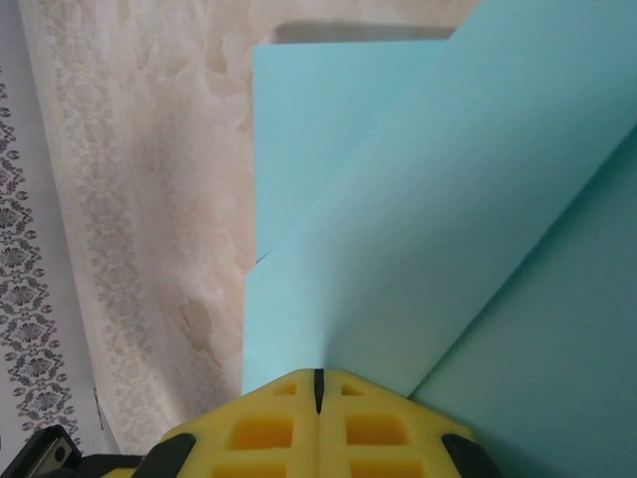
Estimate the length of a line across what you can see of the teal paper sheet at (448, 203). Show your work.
Actual size ≈ 3.4 cm
Edges: (368, 135), (519, 264)
Size in pixels = √((519 - 368)² + (264 - 135)²) = 199 px
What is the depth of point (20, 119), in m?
0.564
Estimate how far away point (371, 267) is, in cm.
7.9
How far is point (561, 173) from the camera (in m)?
0.049
